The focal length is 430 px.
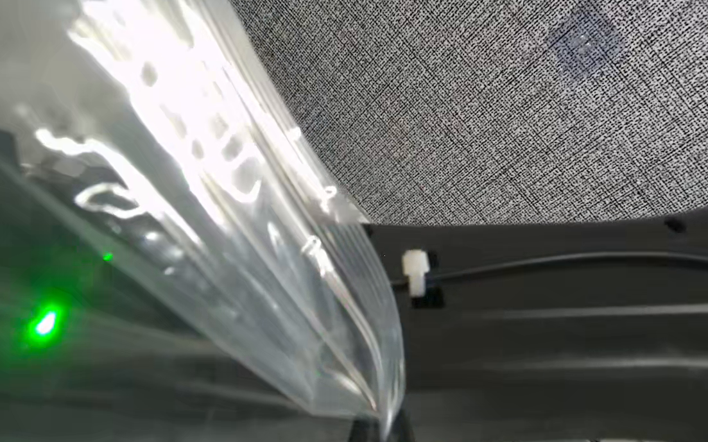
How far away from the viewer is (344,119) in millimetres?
620

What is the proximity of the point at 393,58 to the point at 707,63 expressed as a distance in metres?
0.354

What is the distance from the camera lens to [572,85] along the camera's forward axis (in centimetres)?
49.5

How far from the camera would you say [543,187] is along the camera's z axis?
22.14 inches

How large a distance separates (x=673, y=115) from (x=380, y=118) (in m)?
0.354

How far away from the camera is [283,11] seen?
0.578 metres

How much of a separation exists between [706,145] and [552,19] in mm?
225

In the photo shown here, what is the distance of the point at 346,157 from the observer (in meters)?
0.645

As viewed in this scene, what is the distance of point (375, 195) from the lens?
0.660 m

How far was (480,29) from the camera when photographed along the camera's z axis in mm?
503

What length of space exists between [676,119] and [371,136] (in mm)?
373

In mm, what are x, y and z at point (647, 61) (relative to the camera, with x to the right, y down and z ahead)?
(331, -168, 457)

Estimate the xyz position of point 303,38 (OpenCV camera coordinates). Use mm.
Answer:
(-68, -240, 586)

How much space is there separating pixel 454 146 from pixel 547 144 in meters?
0.118

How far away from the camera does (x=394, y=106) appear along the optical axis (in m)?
0.584

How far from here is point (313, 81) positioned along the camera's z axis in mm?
610

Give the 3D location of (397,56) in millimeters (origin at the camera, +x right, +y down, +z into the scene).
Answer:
(59, -204, 552)

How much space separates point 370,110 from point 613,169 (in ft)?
1.059
